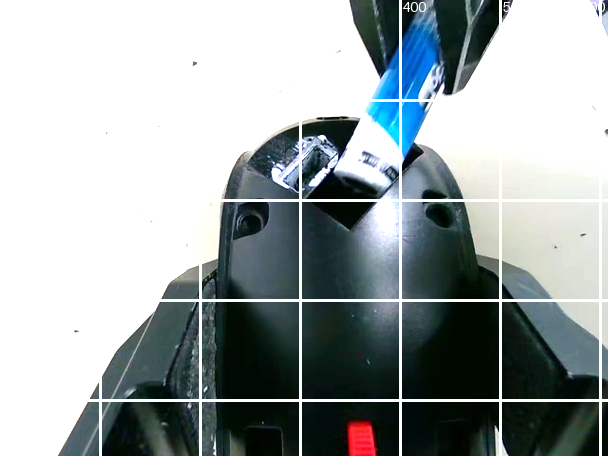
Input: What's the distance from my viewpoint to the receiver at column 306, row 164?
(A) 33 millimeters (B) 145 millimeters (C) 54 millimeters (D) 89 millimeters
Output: D
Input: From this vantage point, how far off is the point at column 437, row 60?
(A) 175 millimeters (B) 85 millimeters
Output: B
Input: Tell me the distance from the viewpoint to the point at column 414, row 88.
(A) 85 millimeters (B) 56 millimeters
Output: A
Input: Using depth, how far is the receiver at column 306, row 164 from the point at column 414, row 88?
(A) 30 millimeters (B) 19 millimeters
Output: A
